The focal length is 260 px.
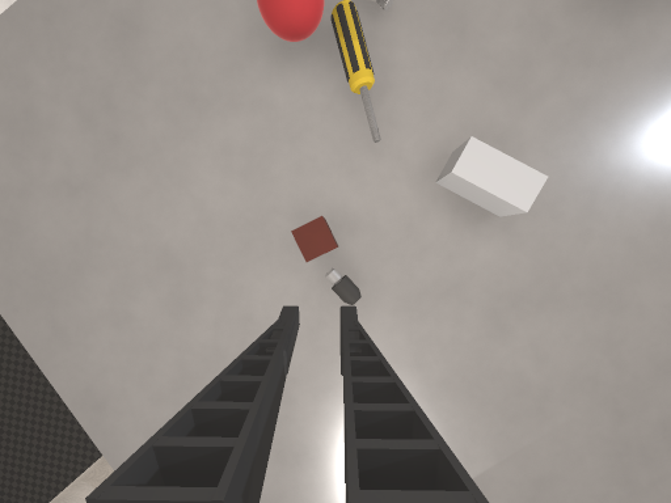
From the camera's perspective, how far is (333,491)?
0.274 metres

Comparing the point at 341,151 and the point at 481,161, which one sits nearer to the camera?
the point at 481,161

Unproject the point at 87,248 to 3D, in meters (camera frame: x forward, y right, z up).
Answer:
(0.275, -0.264, 0.003)

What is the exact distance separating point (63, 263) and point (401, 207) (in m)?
0.362

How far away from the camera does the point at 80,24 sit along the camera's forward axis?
265 millimetres

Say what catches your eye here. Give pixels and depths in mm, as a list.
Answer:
- plug (344, 287): 244 mm
- block (492, 178): 215 mm
- cube (315, 239): 232 mm
- screwdriver (355, 56): 230 mm

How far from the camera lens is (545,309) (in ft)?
0.840

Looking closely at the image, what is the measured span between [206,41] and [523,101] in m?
0.318

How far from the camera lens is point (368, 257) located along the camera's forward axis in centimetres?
26.2

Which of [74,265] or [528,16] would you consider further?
[74,265]

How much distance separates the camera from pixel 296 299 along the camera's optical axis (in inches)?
10.50

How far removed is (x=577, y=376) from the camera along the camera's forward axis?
0.844ft

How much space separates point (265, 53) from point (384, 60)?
11.8cm

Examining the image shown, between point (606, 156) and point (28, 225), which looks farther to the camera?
point (28, 225)

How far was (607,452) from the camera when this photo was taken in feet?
0.850

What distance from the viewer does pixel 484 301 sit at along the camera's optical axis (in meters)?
0.258

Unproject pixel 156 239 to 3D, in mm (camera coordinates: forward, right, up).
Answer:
(271, -187, 13)

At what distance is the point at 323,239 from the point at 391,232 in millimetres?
73
